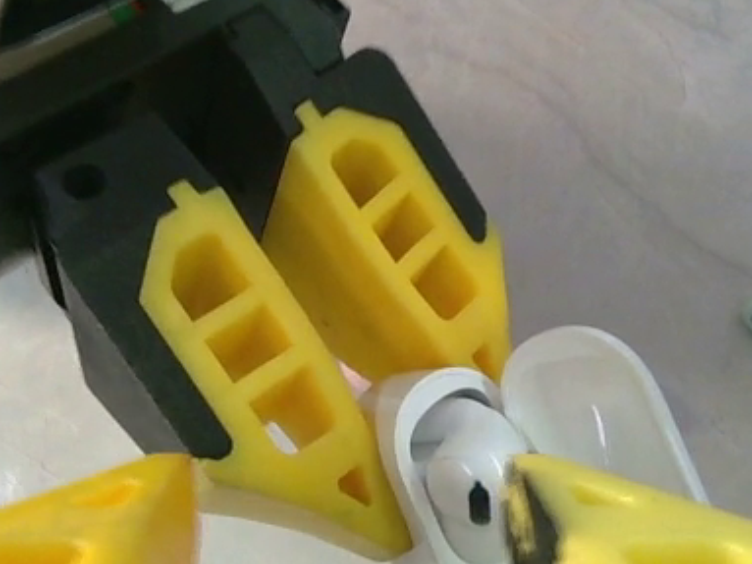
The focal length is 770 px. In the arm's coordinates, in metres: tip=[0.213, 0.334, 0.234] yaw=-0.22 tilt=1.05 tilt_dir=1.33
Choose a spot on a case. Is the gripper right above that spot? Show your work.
Case: pixel (450, 419)
Spot straight below the gripper: (346, 534)
Gap right in the picture ≈ 0.015 m
Gap up in the picture ≈ 0.015 m
Picture right, in the arm's axes = (cos(yaw), sin(yaw)) = (cos(-0.22), sin(-0.22)) = (0.976, -0.218)
Picture up, in the arm's axes = (-sin(yaw), cos(yaw)) = (0.218, 0.976)
Move = gap right × picture right + gap up × picture up = 0.015 × (0.976, -0.218) + 0.015 × (0.218, 0.976) = (0.018, 0.011) m
Target = tip + move = (0.213, 0.334) + (0.018, 0.011) = (0.231, 0.345) m
Distance to move = √(0.018² + 0.011²) = 0.021 m
Lined up (within 0.02 m)? 0.021 ≥ 0.02, so no
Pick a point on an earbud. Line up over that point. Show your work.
Earbud: pixel (466, 494)
Spot straight below the gripper: (346, 534)
Gap right in the picture ≈ 0.017 m
Gap up in the picture ≈ 0.004 m
Picture right, in the arm's axes = (cos(yaw), sin(yaw)) = (cos(-0.22), sin(-0.22)) = (0.976, -0.218)
Picture up, in the arm's axes = (-sin(yaw), cos(yaw)) = (0.218, 0.976)
Move = gap right × picture right + gap up × picture up = 0.017 × (0.976, -0.218) + 0.004 × (0.218, 0.976) = (0.017, 0.000) m
Target = tip + move = (0.213, 0.334) + (0.017, 0.000) = (0.230, 0.334) m
Distance to move = √(0.017² + 0.000²) = 0.017 m
Already lined up (within 0.02 m)? 0.017 < 0.02, so yes
